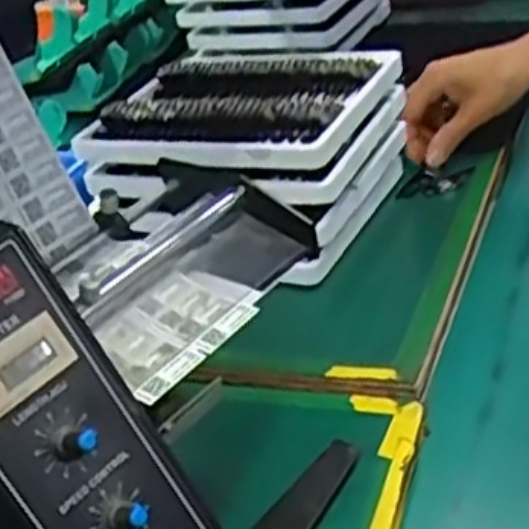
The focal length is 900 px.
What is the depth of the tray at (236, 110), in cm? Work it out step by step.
Endpoints: (79, 133), (362, 122)
Real size ≈ 22.5 cm
Apparent size = √((362 − 79)² + (133 − 122)²) = 283 px
Depth = focal length × real size ÷ apparent size = 900 × 22.5 ÷ 283 = 71.6 cm
